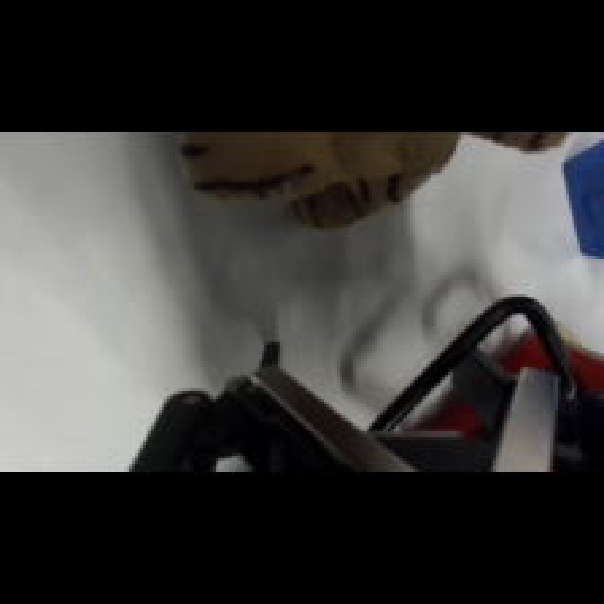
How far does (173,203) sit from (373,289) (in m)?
0.103

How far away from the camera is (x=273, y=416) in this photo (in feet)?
0.305

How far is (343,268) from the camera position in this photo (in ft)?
0.532

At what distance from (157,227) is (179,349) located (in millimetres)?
58

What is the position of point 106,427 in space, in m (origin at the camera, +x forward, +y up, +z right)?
(0.166, -0.062, -0.100)

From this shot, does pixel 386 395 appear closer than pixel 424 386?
No

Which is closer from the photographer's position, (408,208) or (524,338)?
(408,208)

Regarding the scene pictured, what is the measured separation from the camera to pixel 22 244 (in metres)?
0.137

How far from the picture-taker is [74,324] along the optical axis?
0.149 metres

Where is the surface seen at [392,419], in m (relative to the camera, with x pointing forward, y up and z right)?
(0.140, -0.049, 0.038)

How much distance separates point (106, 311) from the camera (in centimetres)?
15.0

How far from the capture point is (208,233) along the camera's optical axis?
0.147 meters

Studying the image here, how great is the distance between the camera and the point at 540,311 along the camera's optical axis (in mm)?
130

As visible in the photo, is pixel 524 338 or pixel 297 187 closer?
pixel 297 187

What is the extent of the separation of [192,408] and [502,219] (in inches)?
6.73

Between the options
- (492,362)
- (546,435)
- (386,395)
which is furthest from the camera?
(386,395)

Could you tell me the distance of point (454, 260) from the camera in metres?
0.170

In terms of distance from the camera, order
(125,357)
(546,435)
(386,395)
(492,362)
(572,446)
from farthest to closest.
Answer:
(386,395)
(125,357)
(492,362)
(572,446)
(546,435)

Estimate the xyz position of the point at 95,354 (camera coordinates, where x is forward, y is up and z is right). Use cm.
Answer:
(15.5, -2.3, -9.8)

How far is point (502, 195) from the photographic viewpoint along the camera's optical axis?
0.165 metres

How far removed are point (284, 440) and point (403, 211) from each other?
0.121 meters

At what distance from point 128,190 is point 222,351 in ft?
0.275
